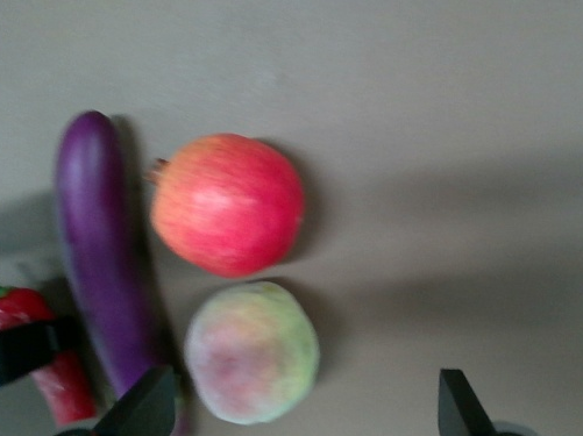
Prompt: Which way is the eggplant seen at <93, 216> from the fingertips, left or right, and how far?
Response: 0.132 m left

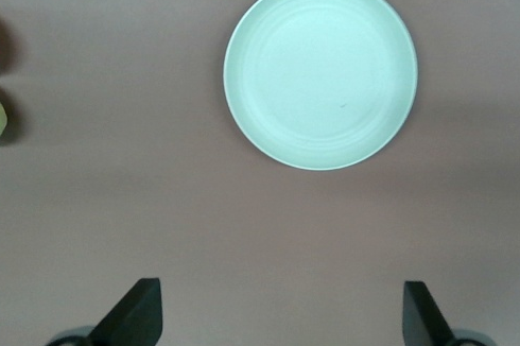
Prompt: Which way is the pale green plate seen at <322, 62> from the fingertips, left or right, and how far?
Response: 0.024 m right

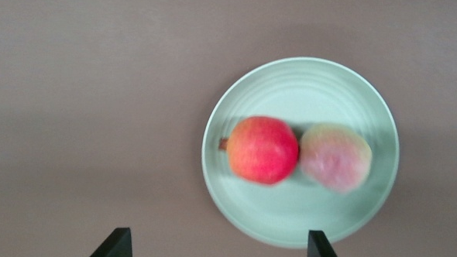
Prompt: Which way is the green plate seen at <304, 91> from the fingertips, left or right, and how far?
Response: 0.087 m right

